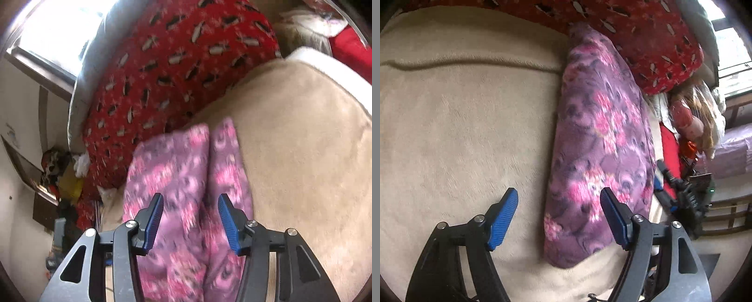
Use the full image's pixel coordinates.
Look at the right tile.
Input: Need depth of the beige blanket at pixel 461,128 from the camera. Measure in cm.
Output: 11.2 cm
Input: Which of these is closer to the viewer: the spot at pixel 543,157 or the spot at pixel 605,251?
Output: the spot at pixel 543,157
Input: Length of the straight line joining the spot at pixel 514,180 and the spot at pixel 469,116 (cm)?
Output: 8.0 cm
